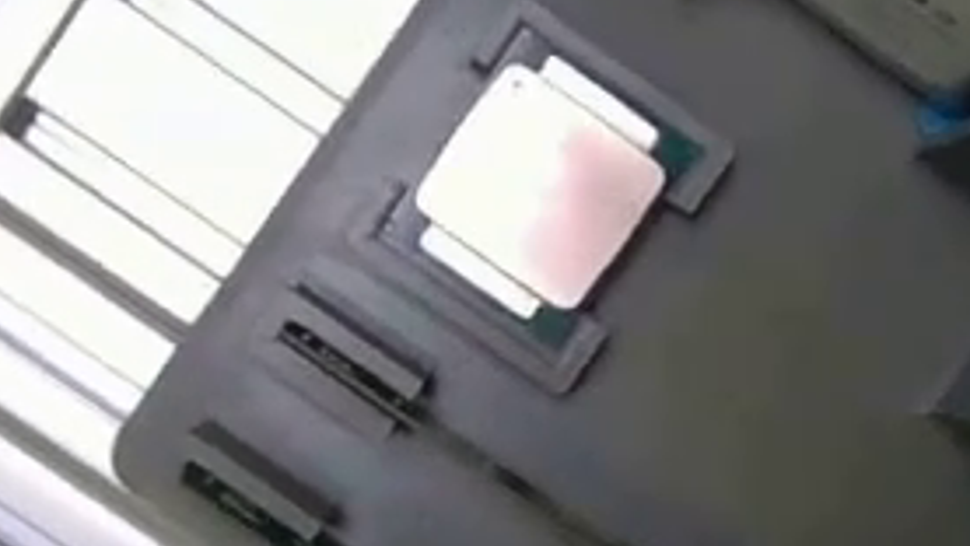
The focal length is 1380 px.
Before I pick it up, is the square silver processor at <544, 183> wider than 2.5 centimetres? yes
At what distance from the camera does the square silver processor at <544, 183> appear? 0.289 metres
